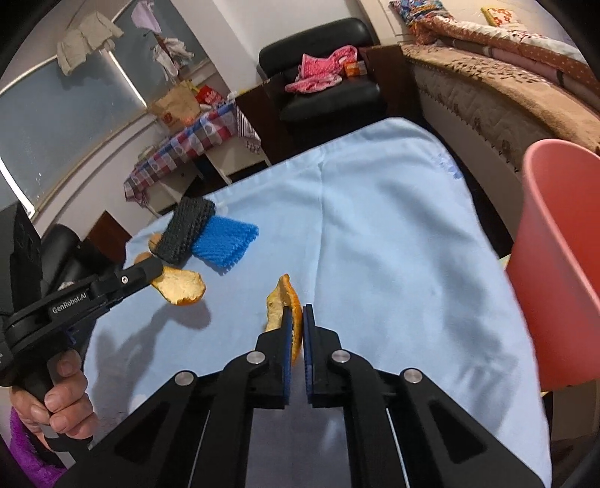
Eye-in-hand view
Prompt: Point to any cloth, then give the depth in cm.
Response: (375, 244), 16.6 centimetres

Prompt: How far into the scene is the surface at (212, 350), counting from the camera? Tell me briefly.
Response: Its depth is about 16.9 centimetres.

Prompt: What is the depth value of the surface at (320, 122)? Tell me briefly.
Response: Estimated at 104.9 centimetres.

